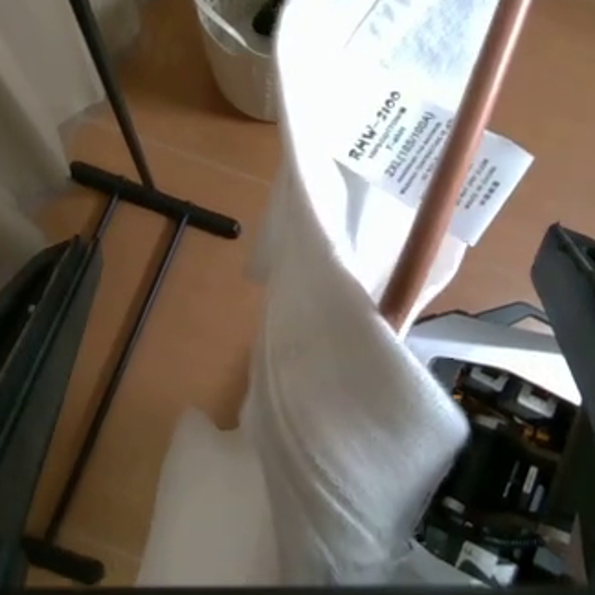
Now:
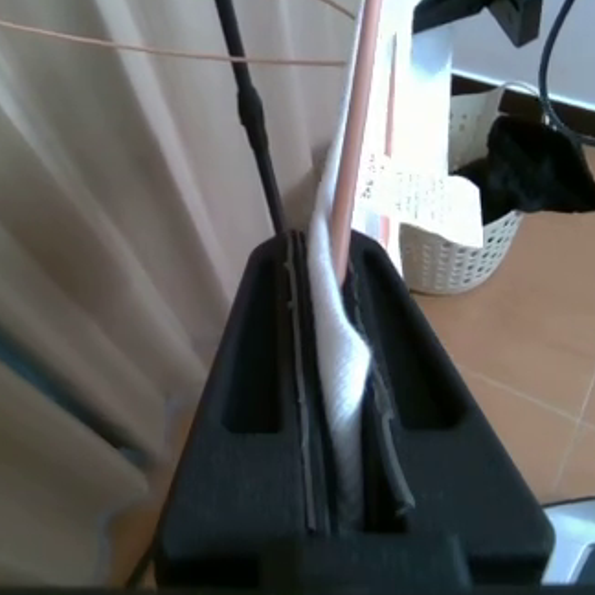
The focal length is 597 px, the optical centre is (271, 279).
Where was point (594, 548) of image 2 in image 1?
[436, 360]
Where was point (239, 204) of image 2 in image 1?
[42, 27]
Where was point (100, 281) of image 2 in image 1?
out of view
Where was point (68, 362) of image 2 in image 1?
out of view
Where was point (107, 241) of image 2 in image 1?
out of view
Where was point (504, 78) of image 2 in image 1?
out of view
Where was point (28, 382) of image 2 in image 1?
out of view
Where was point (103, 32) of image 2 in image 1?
out of view
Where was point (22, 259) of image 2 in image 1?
out of view
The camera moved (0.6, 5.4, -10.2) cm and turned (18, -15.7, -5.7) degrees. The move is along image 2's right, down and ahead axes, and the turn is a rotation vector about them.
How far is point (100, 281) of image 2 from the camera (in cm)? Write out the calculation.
In image 1: out of view, so can't triangulate
Estimated depth ≈ 110.9 cm
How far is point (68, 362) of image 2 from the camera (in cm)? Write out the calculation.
In image 1: out of view, so can't triangulate
Estimated depth ≈ 105.2 cm
